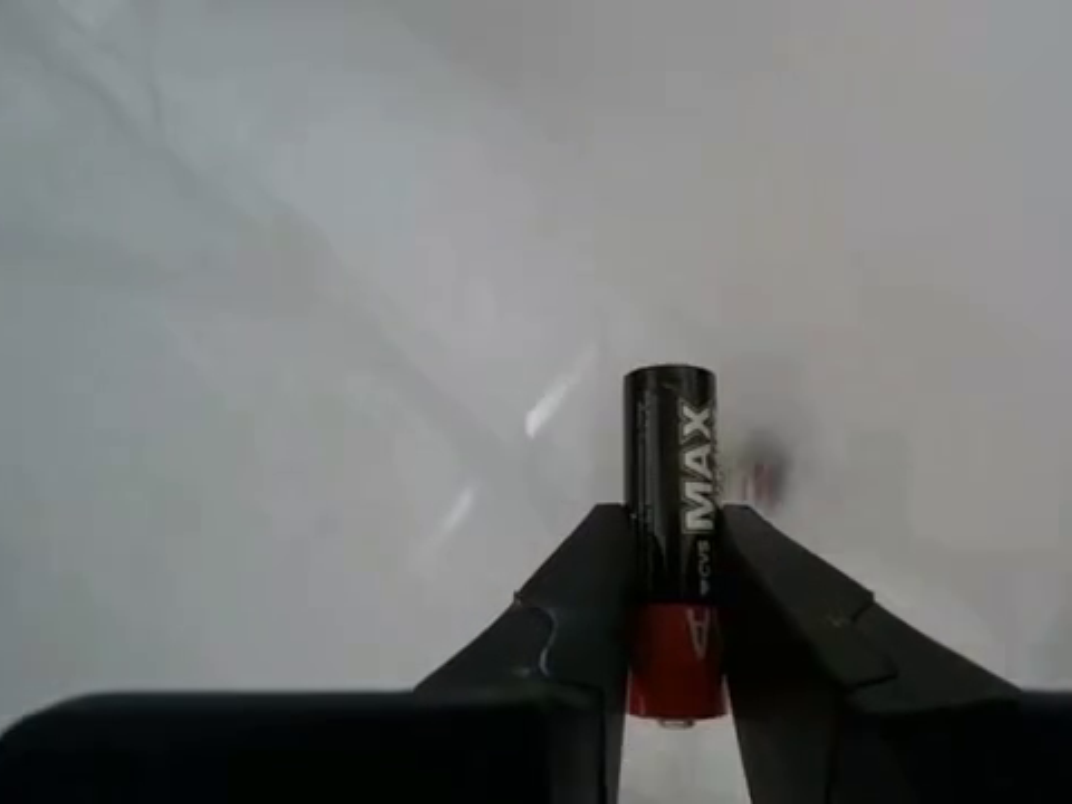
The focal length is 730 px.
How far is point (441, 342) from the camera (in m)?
0.255
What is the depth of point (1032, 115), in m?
0.213
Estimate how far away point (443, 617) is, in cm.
25.9
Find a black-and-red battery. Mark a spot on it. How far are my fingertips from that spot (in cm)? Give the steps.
Where the fingertips would meet: pixel (671, 528), depth ≈ 10.9 cm
Black-and-red battery: pixel (671, 391), depth ≈ 9.8 cm
Forward = object depth - fingertip depth = 9.8 - 10.9 = -1.1 cm
Right of the fingertips ≈ -0.1 cm
Down from the fingertips ≈ -2.0 cm
Distance = √(forward² + right² + down²) = √((-1.1)² + (-0.1)² + (-2.0)²) = 2.3 cm
